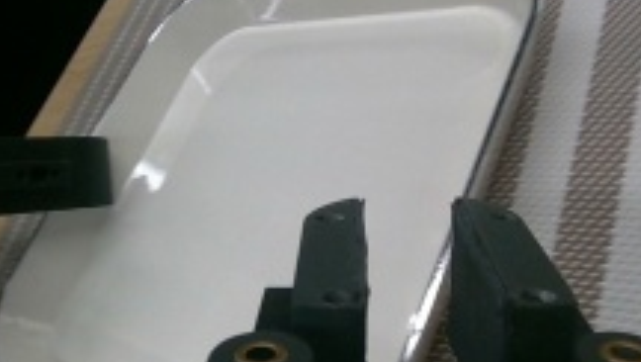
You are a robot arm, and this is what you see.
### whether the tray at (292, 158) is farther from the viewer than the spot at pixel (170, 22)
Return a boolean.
False

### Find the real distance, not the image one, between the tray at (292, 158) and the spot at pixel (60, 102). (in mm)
Around 161mm.

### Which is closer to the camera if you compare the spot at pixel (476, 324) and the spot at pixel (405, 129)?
It looks like the spot at pixel (476, 324) is nearer.

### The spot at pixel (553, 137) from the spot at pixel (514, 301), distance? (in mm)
It's about 86mm.

